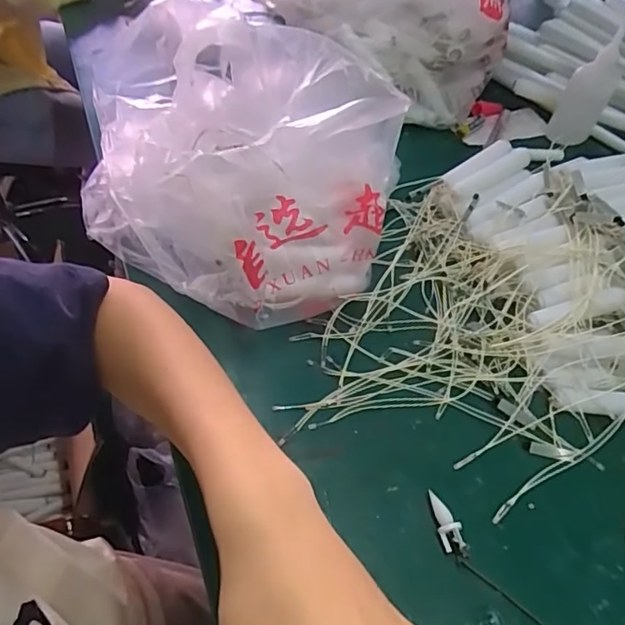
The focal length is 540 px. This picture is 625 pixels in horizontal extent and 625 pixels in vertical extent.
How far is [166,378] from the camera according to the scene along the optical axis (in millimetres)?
280

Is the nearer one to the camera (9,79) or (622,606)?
(622,606)

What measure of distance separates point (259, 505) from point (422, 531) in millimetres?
185

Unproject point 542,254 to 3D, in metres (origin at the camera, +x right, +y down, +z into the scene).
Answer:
(0.195, -0.050, 0.473)

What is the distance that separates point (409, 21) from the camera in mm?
638

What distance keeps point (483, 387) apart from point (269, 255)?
20.0 cm

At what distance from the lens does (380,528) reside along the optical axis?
362 millimetres

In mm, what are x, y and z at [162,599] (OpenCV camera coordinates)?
(-156, 299, 562)

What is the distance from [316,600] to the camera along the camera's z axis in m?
0.196

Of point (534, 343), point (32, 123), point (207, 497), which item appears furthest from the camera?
point (32, 123)

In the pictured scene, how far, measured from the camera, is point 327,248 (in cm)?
46.4

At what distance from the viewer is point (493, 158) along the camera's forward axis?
1.774 feet

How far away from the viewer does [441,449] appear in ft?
1.315

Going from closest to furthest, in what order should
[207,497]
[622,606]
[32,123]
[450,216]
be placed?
[207,497], [622,606], [450,216], [32,123]

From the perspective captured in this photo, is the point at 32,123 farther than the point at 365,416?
Yes

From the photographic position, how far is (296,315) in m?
0.445

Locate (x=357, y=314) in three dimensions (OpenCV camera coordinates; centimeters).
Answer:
(3.7, 0.2, 45.8)

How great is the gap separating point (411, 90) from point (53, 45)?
101.9cm

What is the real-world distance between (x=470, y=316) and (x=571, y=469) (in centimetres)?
13.6

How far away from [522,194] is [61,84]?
0.970 m

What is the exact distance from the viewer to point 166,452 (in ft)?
3.459

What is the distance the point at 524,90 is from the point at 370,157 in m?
0.374

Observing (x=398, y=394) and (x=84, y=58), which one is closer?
(x=398, y=394)
